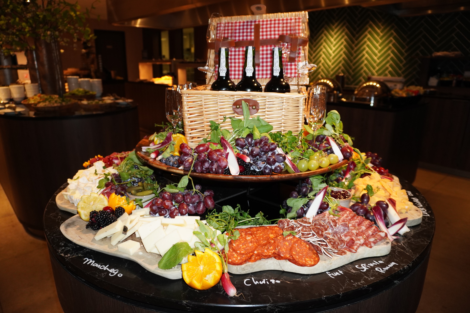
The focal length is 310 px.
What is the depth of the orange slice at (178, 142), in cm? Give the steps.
Edge pixels: (179, 133), (179, 155)
Physical span: about 6.3 cm
Apparent span = 155 - 133 = 22 px
Depth = focal length * physical span / apparent span = 310 * 6.3 / 22 = 88.8 cm
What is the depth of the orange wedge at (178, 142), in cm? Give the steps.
Edge pixels: (178, 133), (178, 156)
Physical span: about 6.3 cm
Apparent span = 156 - 133 = 23 px
Depth = focal length * physical span / apparent span = 310 * 6.3 / 23 = 84.9 cm
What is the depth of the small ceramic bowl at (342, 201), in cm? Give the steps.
Edge pixels: (329, 188), (352, 194)
Physical span: about 5.8 cm
Apparent span = sqrt((352 - 329)^2 + (194 - 188)^2) = 24 px
Depth = focal length * physical span / apparent span = 310 * 5.8 / 24 = 74.9 cm
